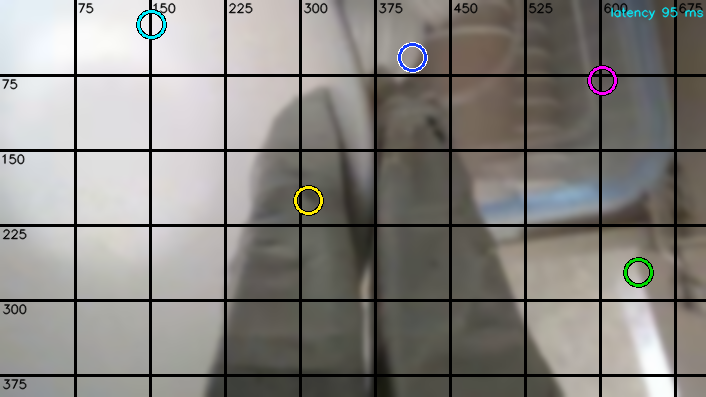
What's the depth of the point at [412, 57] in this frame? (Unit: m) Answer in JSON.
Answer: {"result_m": 0.459}
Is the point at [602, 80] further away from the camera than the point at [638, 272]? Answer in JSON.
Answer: {"result": false}
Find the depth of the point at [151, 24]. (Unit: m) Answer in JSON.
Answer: {"result_m": 0.153}
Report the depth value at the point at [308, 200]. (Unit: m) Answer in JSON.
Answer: {"result_m": 0.104}
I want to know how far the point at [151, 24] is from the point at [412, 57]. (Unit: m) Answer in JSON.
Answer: {"result_m": 0.319}
